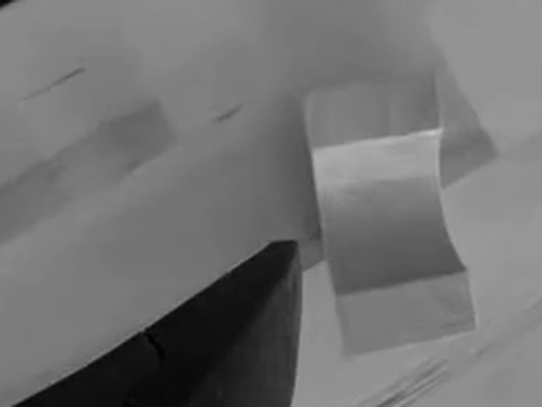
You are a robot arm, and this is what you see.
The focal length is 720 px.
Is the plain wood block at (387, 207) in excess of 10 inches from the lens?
no
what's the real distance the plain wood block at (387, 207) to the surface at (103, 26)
3.3 inches
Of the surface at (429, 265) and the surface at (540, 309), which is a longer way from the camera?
the surface at (540, 309)
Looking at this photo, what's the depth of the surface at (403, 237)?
6.6 inches
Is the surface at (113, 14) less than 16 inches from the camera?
yes
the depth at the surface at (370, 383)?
7.4 inches
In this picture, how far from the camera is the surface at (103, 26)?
7.3 inches
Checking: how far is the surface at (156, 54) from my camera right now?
7.3 inches
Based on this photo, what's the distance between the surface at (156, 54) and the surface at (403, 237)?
3.0 inches
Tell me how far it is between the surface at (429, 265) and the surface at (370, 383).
1.7 inches
